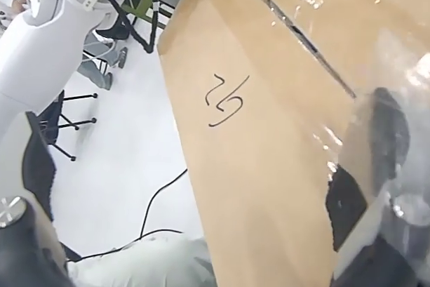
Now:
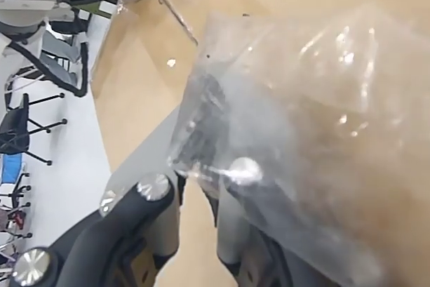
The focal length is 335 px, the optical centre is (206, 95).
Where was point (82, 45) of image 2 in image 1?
[122, 49]
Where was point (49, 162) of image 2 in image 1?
[73, 158]
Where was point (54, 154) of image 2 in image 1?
[78, 151]
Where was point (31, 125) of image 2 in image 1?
[61, 120]
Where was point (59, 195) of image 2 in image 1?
[78, 190]
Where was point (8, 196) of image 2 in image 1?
hidden
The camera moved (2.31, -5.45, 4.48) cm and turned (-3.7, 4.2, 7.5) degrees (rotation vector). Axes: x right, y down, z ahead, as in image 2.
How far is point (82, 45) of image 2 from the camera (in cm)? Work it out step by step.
In image 1: (122, 49)
Lens distortion: small
Corrected for the turn = (122, 49) rotated by (3.7, -4.2, -7.5) degrees = (87, 39)
Parallax in y = 39 - 45 = -6 px, too small to triangulate
Depth: about 320.6 cm
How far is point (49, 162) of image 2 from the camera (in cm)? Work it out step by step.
In image 1: (73, 158)
Lens distortion: small
Corrected for the turn = (73, 158) rotated by (3.7, -4.2, -7.5) degrees = (54, 156)
Parallax in y = 156 - 162 = -6 px, too small to triangulate
Depth: about 337.1 cm
